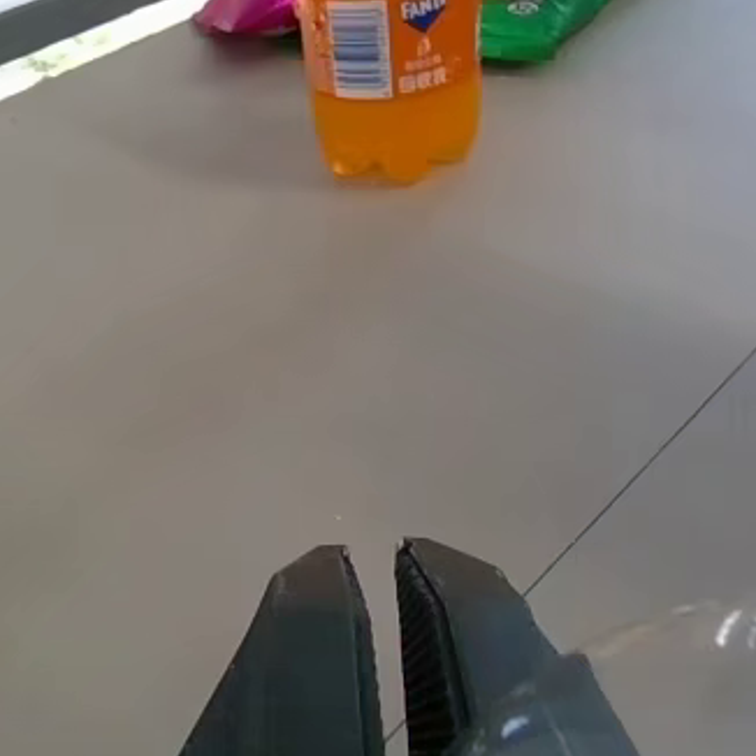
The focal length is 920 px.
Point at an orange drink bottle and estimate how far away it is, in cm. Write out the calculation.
Location: (393, 54)
Edges: (307, 67), (478, 67)
Apparent size = 478 - 307 = 171 px
Real size ≈ 5.9 cm
Distance from the camera = focal length * real size / apparent size = 920 * 5.9 / 171 = 31.7 cm
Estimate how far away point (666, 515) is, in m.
0.20
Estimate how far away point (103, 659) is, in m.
0.19
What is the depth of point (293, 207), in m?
0.33
